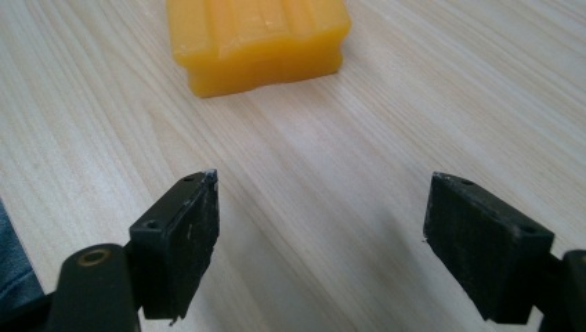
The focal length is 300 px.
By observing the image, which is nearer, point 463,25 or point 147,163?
point 147,163

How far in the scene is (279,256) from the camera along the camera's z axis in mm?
118

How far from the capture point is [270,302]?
0.112m

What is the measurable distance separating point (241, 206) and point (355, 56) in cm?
9.2

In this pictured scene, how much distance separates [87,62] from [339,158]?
134 millimetres

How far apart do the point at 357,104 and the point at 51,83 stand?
148mm

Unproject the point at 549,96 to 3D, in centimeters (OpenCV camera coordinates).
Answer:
(11.9, -3.2, 13.8)

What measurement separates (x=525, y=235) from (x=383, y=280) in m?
0.062

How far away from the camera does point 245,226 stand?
12.2 cm

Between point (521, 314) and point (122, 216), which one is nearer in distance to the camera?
point (521, 314)

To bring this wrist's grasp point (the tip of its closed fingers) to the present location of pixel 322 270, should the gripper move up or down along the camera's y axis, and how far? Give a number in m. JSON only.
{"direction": "down", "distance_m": 0.034}

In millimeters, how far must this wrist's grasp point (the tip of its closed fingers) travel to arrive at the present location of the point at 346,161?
25

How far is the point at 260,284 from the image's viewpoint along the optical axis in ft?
0.375

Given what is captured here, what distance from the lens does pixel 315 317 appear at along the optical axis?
0.110 meters

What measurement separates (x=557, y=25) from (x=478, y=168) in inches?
3.60

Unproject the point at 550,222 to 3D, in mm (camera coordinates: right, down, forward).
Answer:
(108, 24, 125)

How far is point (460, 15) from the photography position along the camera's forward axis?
0.509ft

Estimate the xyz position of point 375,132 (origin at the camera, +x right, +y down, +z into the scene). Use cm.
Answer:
(3.7, -1.5, 13.6)

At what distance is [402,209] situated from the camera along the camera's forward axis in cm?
12.4

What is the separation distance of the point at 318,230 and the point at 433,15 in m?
0.126

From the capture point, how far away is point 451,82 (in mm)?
141

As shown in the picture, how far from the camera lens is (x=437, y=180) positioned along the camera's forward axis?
0.087m

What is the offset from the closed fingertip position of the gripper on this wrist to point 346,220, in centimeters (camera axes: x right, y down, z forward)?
(1.3, 1.6, 1.0)

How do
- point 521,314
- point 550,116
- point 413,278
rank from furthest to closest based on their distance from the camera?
point 550,116
point 413,278
point 521,314

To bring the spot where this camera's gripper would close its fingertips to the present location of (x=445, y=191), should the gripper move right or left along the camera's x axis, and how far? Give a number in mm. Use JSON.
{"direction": "right", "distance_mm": 34}

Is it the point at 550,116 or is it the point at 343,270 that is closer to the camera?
the point at 343,270

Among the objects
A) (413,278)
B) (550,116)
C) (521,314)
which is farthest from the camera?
(550,116)
